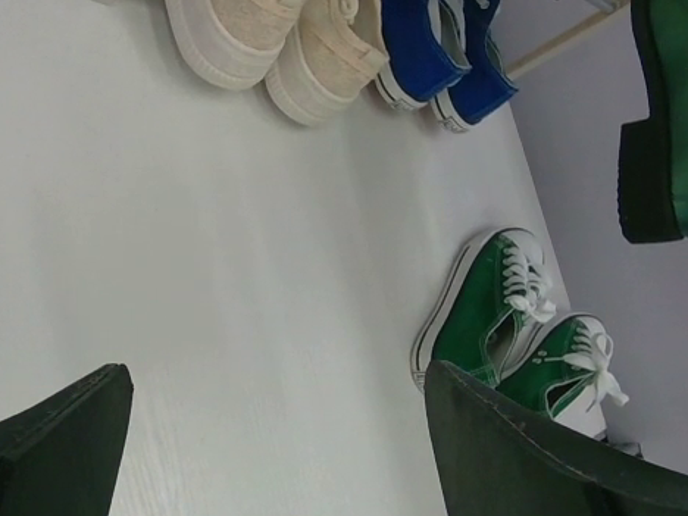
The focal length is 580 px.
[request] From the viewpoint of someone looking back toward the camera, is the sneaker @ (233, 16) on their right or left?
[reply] right
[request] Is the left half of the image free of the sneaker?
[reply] no
